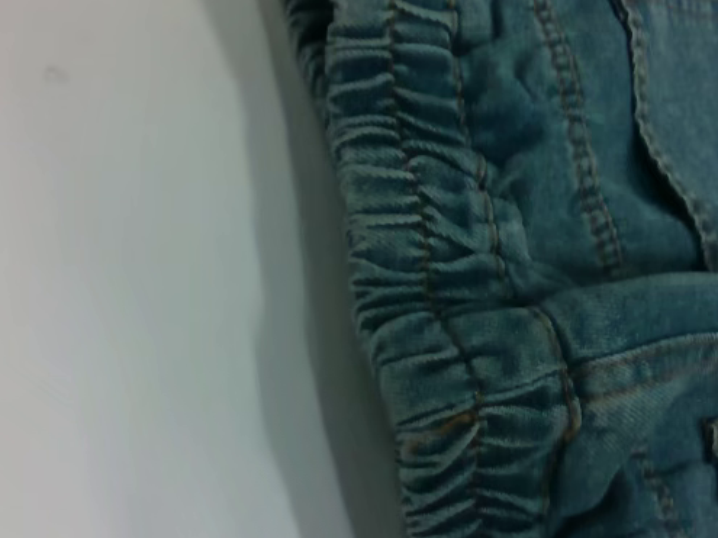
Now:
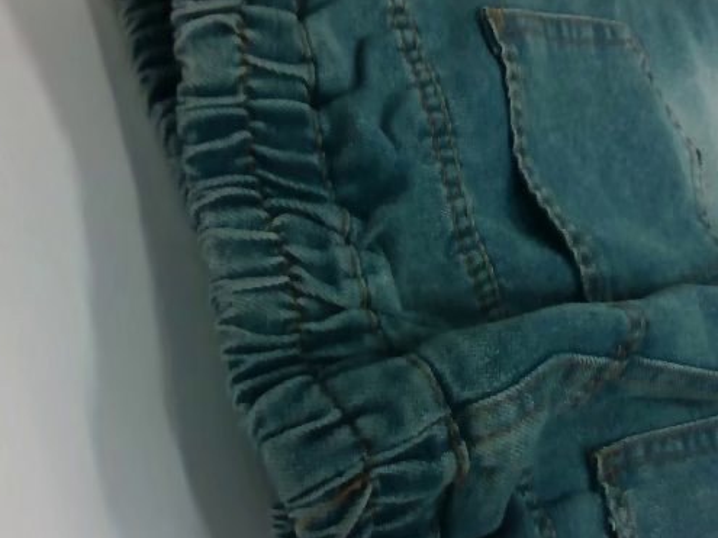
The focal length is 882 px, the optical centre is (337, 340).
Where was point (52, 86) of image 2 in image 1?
[206, 24]
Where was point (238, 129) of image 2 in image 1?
[382, 71]
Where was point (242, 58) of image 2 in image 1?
[391, 2]
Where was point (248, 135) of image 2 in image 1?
[391, 78]
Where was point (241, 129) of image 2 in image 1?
[385, 72]
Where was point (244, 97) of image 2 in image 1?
[389, 41]
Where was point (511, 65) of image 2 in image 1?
[636, 31]
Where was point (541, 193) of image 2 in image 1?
[662, 160]
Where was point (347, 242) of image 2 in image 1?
[481, 188]
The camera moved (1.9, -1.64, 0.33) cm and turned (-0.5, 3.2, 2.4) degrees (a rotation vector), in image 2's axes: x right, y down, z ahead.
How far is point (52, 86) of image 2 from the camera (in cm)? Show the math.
Match in image 1: (206, 24)
Lens distortion: small
Without the rotation = (206, 24) rotated by (0.5, -3.2, -2.4) degrees = (141, 19)
Parallax in x = 141 - 52 = 89 px
Pixels from centre = 141 - 337 = -196 px
Depth = (focal length · move right - pixels from centre · move ahead) / parallax = (882 · 1.9 - (-196) · 0.33) / 89 = (1675.8 - (-64.68)) / 89 = 1740.48 / 89 = 19.6 cm
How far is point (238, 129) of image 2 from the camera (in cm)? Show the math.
Match in image 1: (382, 71)
Lens distortion: small
Without the rotation = (382, 71) rotated by (0.5, -3.2, -2.4) degrees = (321, 62)
Parallax in x = 321 - 238 = 83 px
Pixels from centre = 321 - 337 = -16 px
Depth = (focal length · move right - pixels from centre · move ahead) / parallax = (882 · 1.9 - (-16) · 0.33) / 83 = (1675.8 - (-5.28)) / 83 = 1681.08 / 83 = 20.3 cm
